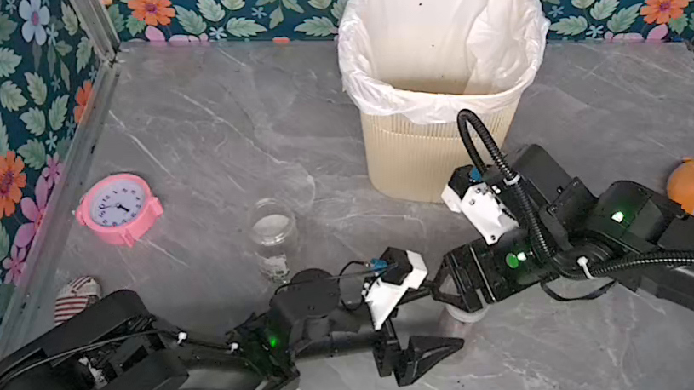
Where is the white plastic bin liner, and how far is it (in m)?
(437, 44), 0.984 m
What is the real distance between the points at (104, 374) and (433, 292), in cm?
35.4
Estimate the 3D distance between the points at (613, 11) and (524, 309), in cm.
61.7
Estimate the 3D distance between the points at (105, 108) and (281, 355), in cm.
67.5
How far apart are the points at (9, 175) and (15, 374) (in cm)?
59.3
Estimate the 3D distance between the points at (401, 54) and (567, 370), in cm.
51.5
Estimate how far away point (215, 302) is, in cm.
89.2
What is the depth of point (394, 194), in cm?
100.4
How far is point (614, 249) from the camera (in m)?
0.510
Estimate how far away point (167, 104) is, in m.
1.143
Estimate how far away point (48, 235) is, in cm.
101.8
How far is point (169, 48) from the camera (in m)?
1.248
